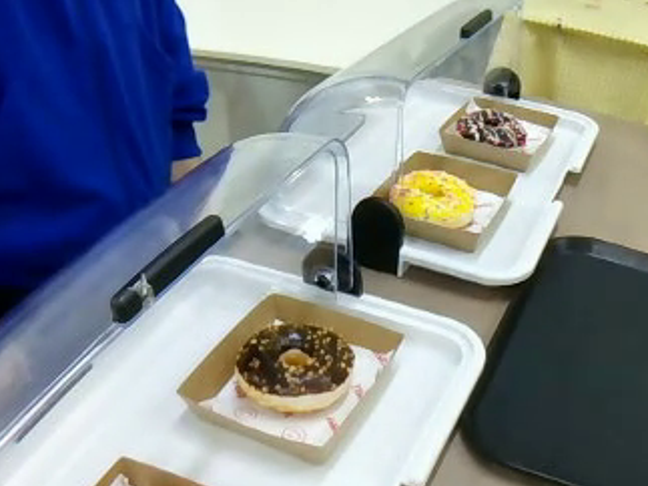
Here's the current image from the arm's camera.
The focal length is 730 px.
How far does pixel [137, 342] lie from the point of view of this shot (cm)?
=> Approx. 63.4cm
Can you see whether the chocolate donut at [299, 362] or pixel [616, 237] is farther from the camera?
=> Pixel [616, 237]
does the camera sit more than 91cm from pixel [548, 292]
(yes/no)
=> No
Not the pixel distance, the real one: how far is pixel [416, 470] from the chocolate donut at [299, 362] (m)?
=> Approx. 0.139m
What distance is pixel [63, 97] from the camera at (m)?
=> Approx. 0.663m
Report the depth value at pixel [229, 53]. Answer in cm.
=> Approx. 132.5cm
